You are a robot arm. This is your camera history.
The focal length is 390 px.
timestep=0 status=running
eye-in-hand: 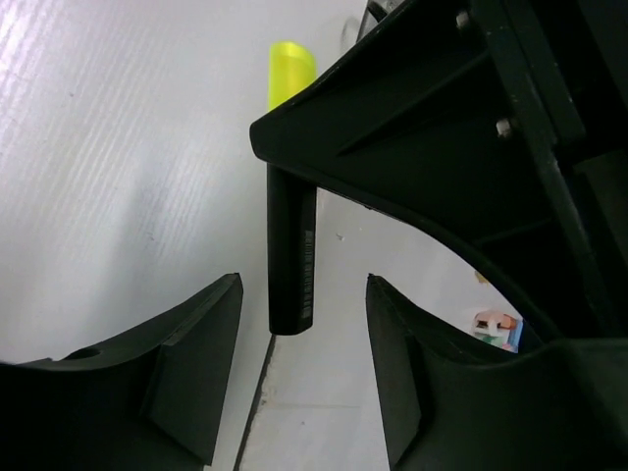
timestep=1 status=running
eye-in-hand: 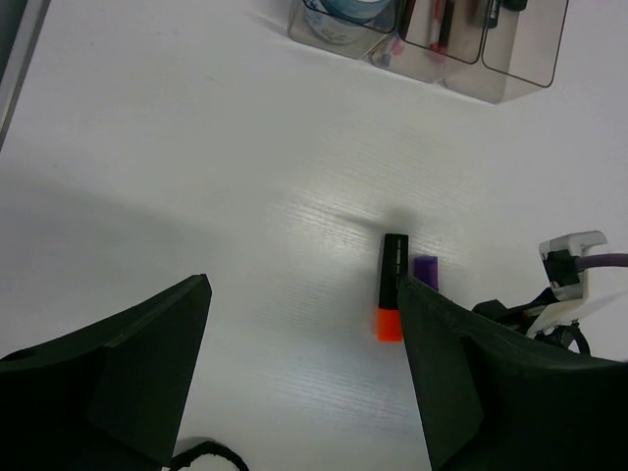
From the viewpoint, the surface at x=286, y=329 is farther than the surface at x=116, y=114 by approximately 50 mm.
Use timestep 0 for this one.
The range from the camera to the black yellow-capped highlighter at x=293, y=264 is 135 mm.
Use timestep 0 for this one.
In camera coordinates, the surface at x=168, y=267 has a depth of 269 mm.
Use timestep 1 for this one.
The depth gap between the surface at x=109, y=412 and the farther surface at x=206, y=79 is 244 mm.
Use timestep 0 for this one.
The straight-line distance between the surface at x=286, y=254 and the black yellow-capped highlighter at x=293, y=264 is 4 mm.
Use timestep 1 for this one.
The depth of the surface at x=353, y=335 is 376 mm.
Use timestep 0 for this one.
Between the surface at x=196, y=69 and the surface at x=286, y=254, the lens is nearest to the surface at x=286, y=254.
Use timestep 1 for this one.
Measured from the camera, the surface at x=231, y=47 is 327 mm away.
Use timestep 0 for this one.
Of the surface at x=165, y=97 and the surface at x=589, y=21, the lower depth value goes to the surface at x=589, y=21.
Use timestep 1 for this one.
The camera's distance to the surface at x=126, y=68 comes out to 307 mm.
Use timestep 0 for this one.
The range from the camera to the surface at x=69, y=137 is 225 mm.
